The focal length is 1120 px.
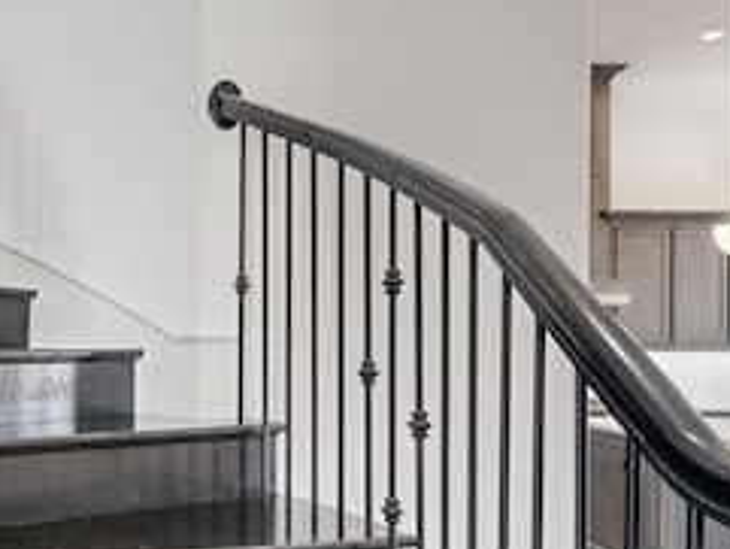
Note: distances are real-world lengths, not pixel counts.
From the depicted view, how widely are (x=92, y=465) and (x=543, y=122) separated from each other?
5.06ft

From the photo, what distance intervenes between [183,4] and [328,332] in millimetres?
989

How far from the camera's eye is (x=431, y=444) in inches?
128

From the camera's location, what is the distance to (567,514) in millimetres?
3267

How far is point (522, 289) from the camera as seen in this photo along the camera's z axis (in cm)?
156

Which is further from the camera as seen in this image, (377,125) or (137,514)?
(377,125)

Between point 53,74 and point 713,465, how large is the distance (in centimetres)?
260

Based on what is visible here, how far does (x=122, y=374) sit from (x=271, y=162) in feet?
2.29

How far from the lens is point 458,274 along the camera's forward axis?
319cm

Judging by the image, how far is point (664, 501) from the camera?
243 inches

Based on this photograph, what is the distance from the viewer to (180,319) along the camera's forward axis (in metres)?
3.05

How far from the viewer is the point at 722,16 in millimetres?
7449

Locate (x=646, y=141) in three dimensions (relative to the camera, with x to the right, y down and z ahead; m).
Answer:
(2.03, -0.97, 9.05)

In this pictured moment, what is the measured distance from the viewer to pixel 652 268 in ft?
28.0

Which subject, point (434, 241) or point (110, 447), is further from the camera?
point (434, 241)

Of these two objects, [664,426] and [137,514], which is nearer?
[664,426]

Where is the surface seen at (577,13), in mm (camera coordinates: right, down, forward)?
(530, -674, 3157)

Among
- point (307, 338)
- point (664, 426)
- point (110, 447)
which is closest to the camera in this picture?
point (664, 426)

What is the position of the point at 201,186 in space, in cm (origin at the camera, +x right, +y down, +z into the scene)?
(-44, -24, 302)

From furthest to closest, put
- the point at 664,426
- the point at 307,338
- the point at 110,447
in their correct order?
the point at 307,338 > the point at 110,447 > the point at 664,426

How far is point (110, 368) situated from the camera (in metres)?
2.82

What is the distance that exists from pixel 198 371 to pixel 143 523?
0.82 metres

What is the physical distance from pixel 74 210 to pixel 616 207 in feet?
20.2
